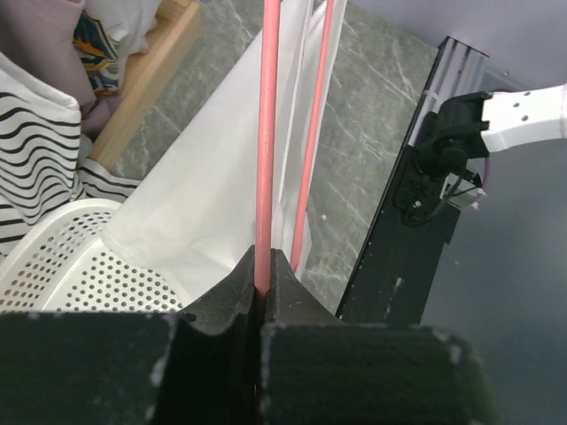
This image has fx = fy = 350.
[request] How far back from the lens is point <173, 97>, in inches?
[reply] 21.7
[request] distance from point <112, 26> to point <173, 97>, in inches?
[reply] 7.0
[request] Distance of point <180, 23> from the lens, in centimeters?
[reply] 53.1
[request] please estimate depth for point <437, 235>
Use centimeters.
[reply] 55.7
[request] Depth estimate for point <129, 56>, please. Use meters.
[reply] 0.549
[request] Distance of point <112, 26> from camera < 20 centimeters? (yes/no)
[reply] no
